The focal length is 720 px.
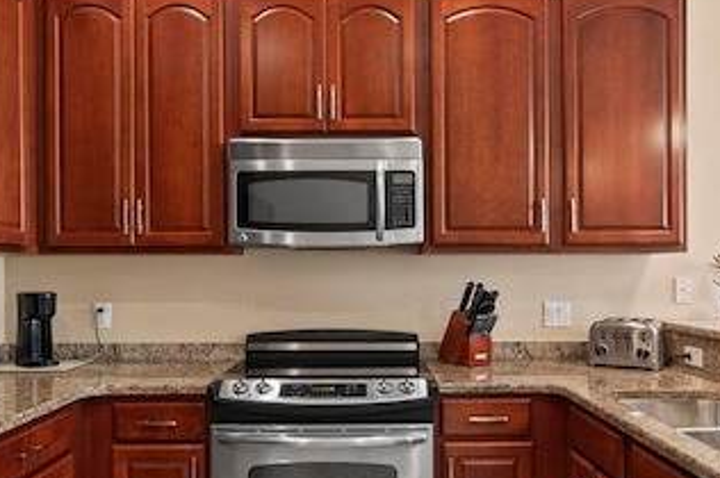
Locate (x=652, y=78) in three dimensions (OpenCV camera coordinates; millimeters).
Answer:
(1115, -608, 2765)

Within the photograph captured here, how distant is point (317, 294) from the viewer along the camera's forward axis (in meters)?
3.05

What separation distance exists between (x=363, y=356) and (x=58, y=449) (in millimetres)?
1122

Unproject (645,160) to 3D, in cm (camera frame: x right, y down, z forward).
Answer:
(109, -30, 276)

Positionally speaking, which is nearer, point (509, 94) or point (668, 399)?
point (668, 399)

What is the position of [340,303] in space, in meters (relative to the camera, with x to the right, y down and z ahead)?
(-0.08, 0.28, 3.04)

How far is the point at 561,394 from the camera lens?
7.87 feet

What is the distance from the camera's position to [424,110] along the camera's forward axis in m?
2.78

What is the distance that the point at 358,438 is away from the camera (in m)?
2.33

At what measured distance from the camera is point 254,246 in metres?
2.80

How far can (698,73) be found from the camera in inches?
121

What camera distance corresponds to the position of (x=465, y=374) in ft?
8.67

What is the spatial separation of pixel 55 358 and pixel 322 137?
1383 millimetres

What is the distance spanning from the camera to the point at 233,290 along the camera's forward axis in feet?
9.99

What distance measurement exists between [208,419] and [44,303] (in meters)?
0.83

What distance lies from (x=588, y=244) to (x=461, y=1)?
3.44 feet

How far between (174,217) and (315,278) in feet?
2.13

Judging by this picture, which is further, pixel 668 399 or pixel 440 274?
pixel 440 274

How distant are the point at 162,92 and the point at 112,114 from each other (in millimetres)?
207

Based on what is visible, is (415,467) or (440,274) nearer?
(415,467)

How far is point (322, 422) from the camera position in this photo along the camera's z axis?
2.34 metres
